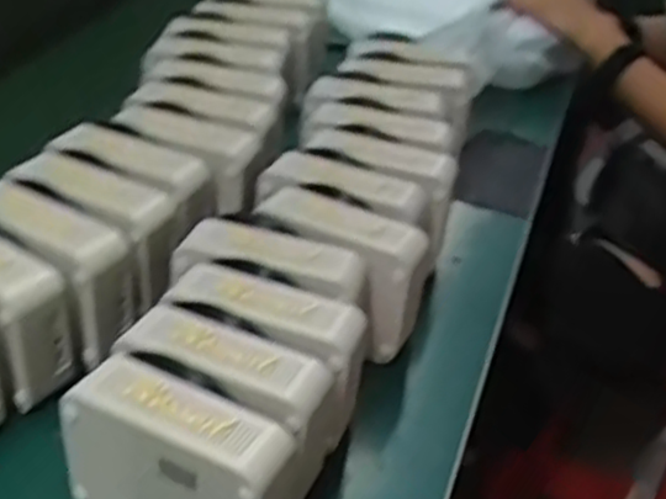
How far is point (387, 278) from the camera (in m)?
0.617
